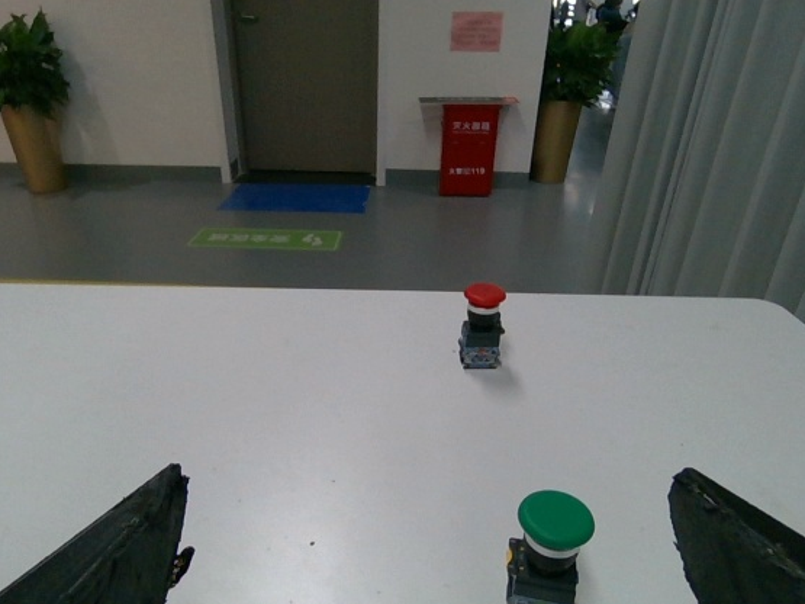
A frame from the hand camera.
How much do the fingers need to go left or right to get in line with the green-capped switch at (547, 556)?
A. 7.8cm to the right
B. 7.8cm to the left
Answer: A.
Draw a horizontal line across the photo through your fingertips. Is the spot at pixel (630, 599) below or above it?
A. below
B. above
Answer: A.
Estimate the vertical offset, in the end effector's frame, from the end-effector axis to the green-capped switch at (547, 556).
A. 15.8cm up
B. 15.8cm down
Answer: B.
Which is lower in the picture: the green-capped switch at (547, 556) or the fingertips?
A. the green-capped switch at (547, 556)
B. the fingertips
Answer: A.
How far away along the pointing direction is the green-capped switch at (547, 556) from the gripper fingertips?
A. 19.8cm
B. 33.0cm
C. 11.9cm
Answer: C.
